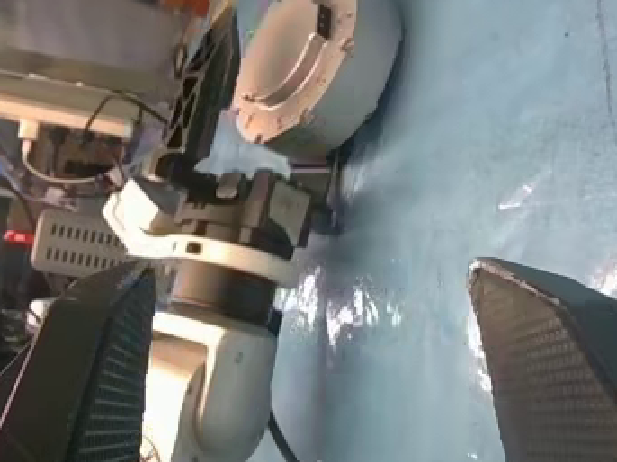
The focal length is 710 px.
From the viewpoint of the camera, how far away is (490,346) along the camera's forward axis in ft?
0.34

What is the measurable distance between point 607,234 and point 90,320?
0.17 meters

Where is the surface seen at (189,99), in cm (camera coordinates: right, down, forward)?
(-5.4, -6.0, 31.7)

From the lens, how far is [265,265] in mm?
323

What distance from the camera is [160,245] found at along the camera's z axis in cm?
32.5

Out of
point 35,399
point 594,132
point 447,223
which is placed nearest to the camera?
point 35,399

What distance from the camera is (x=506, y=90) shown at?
0.843 ft

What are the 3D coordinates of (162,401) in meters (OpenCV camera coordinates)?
(-0.060, 0.070, 0.290)

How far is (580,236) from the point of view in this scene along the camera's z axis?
0.21 m

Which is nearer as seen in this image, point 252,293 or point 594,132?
point 594,132

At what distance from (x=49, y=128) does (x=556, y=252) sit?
783 millimetres

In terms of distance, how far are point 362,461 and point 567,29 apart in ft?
0.64

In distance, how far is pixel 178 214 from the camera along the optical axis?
1.070 feet

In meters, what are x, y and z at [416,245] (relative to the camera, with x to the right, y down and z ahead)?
(0.044, 0.006, 0.303)

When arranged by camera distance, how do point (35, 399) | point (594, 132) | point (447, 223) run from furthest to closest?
point (447, 223) > point (594, 132) > point (35, 399)

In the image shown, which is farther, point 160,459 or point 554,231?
point 160,459

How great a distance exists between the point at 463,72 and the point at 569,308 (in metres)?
0.22

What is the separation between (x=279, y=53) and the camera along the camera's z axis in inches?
13.71

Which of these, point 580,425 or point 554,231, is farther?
point 554,231

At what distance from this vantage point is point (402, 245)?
12.40 inches

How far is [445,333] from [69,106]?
2.282 ft

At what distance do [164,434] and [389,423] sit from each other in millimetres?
93

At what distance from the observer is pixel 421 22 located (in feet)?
1.08
